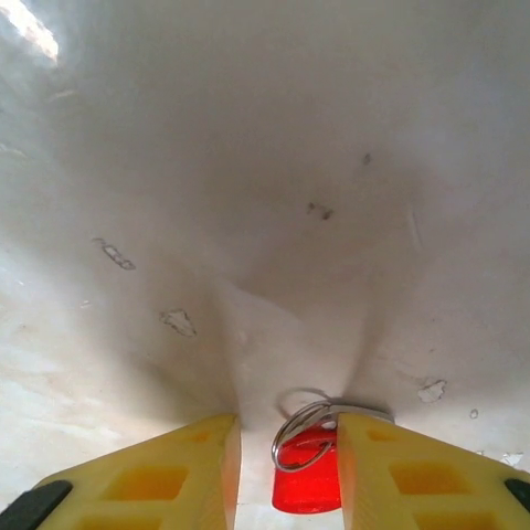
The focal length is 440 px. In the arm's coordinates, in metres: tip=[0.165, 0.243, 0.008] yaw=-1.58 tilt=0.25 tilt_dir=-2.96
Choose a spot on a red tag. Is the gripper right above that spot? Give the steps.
Red tag: pixel (310, 490)
Where the gripper would land: (289, 429)
Error right in the image ~ 0.005 m
Error up in the image ~ -0.026 m
Image right, in the arm's axes = (cos(yaw), sin(yaw)) = (cos(-1.58), sin(-1.58)) = (-0.009, -1.000)
Image up, in the arm's axes = (-sin(yaw), cos(yaw)) = (1.000, -0.009)
Move = error right * image right + error up * image up = 0.005 * (-0.009, -1.000) + (-0.026) * (1.000, -0.009) = (-0.026, -0.005) m
New position = tip + move = (0.165, 0.243) + (-0.026, -0.005) = (0.139, 0.238) m
Distance to move = sqrt((-0.026)**2 + (-0.005)**2) = 0.026 m
Lined up (within 0.02 m)? 0.026 >= 0.02, so no
